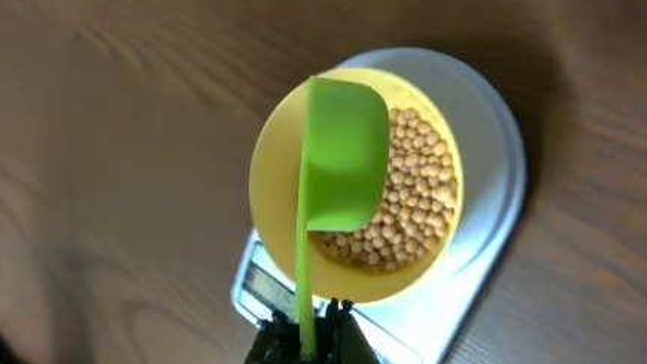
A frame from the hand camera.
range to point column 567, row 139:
27 centimetres
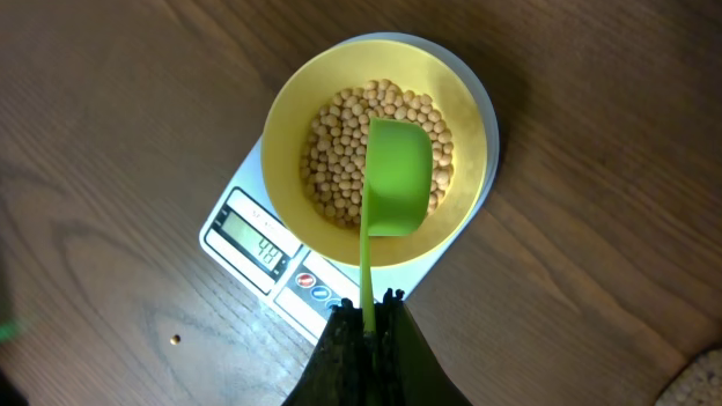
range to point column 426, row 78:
21 centimetres
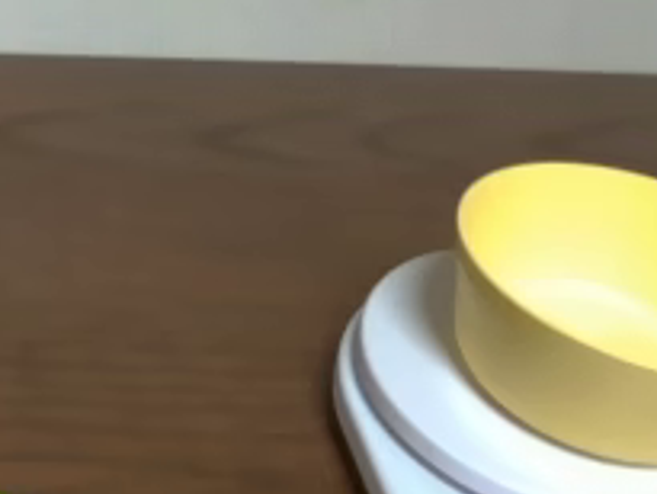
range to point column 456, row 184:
55 centimetres
